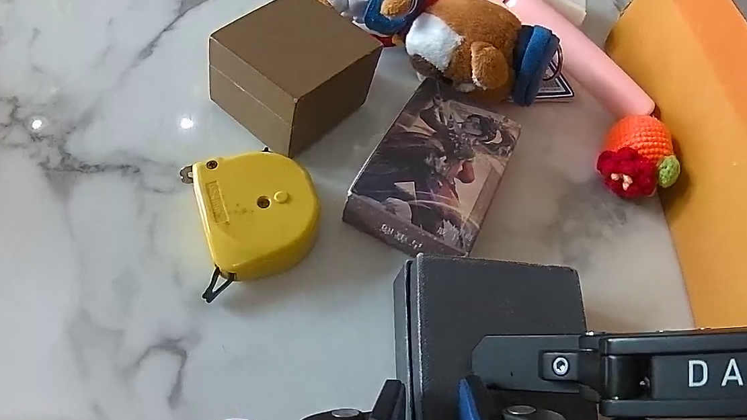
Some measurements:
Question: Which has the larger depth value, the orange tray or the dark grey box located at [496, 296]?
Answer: orange tray

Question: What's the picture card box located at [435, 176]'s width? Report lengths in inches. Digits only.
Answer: 2.2

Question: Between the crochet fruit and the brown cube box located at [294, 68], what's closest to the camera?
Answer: brown cube box

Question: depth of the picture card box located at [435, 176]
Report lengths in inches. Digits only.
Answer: 8.4

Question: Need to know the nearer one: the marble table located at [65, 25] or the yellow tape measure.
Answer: yellow tape measure

